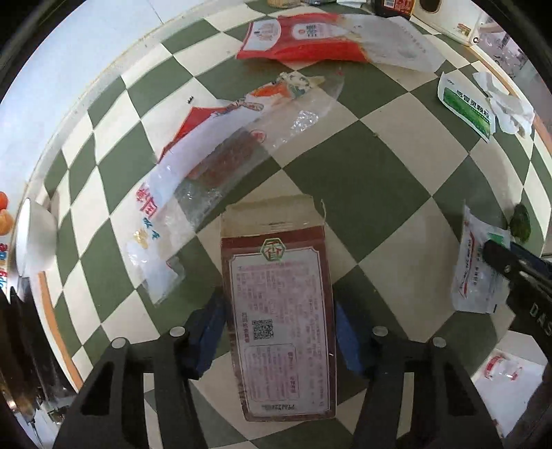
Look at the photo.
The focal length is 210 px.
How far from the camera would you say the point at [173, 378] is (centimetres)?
~4.8 cm.

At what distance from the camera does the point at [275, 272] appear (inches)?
~4.2 in.

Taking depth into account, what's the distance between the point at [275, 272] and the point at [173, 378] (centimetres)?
~7.1 cm.

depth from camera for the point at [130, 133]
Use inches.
~6.0 in.

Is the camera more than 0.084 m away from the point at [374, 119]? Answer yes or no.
Yes.

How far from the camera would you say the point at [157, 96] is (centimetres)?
~15.6 cm.

